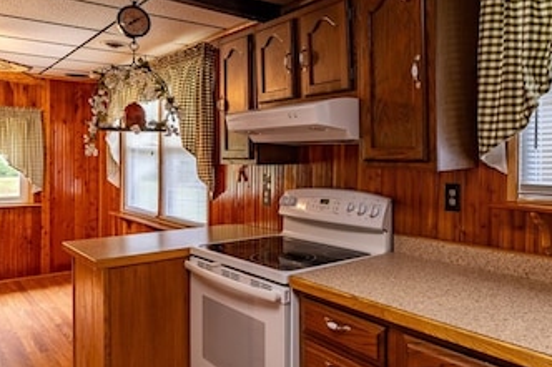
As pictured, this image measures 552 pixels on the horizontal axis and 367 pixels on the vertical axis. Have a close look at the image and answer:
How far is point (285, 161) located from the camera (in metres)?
2.79

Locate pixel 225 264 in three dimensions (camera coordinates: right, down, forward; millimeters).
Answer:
(-215, 360, 2183)

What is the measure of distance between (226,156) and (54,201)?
3480 mm

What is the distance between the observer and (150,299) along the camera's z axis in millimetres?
2376

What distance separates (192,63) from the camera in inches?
141

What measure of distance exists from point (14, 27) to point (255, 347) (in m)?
2.78

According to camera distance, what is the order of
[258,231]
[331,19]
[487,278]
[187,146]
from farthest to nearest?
[187,146]
[258,231]
[331,19]
[487,278]

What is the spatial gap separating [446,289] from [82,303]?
1789 millimetres

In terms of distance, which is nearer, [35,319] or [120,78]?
[120,78]

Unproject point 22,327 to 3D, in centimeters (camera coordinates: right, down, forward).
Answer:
(-198, 114, 403)

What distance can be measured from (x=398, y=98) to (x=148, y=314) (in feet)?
5.04

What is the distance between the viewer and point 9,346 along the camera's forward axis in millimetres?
3669

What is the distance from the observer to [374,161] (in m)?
1.99

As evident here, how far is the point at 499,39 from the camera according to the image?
1661 mm

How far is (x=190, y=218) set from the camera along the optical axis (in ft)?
13.6

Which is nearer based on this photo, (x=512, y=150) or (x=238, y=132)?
(x=512, y=150)

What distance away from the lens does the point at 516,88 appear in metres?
1.59

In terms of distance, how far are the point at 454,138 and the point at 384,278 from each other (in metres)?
0.59

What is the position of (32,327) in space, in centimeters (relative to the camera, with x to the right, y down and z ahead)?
(-190, 114, 403)

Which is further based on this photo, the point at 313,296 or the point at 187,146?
the point at 187,146

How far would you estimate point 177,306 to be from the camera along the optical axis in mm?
2463

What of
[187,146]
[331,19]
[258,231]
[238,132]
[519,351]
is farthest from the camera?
[187,146]

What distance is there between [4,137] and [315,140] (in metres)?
4.23
